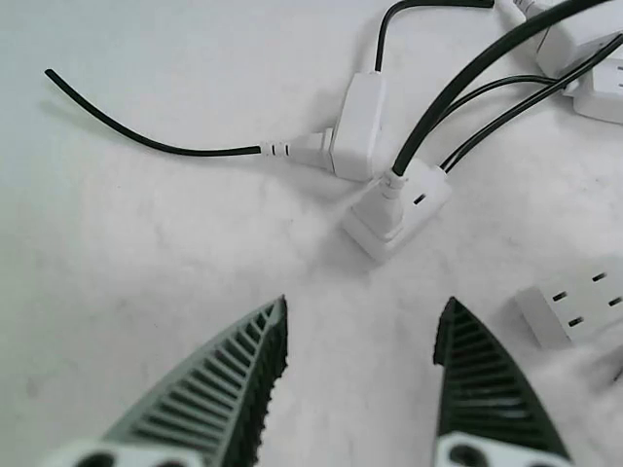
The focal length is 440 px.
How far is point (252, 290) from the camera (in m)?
0.211
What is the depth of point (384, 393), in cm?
19.3
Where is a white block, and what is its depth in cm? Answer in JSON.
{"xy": [359, 127], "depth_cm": 21.3}
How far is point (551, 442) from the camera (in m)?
0.079
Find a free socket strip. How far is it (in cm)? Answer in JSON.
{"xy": [569, 306], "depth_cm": 19.0}
